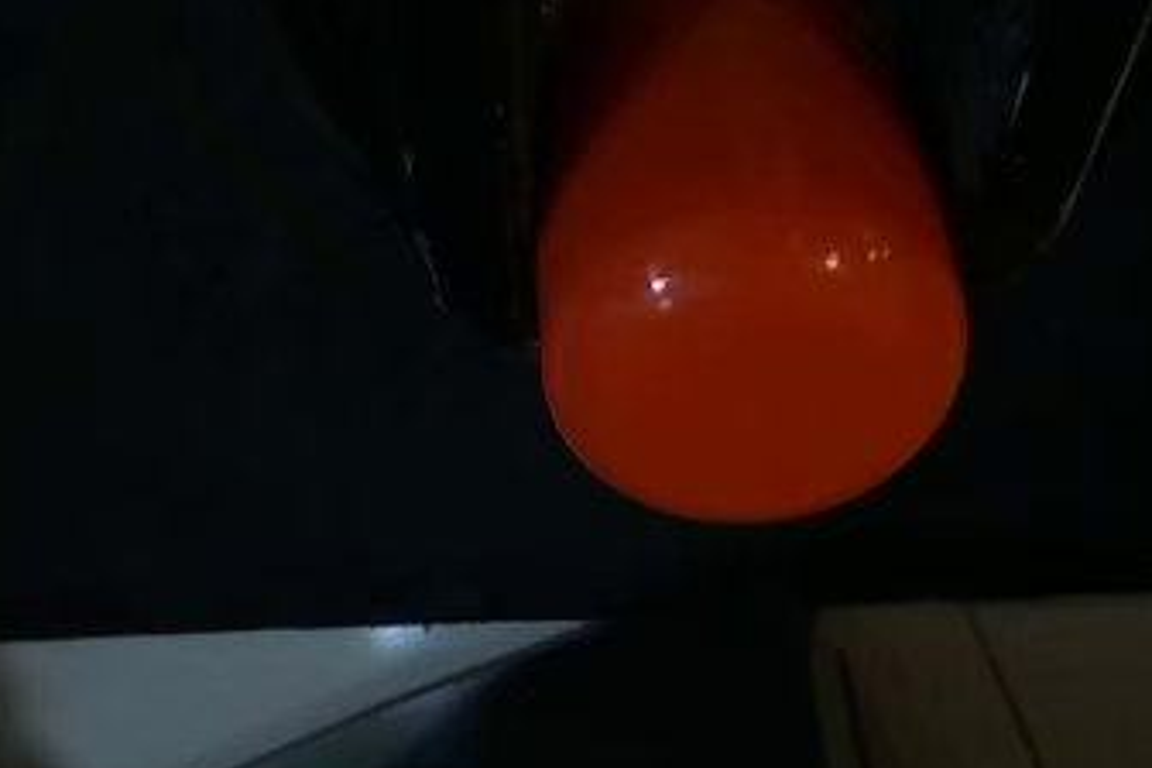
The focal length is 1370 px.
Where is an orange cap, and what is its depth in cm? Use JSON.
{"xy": [745, 269], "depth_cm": 7.1}
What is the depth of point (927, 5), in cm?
7.4
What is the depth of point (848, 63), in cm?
8.0
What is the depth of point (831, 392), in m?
0.077
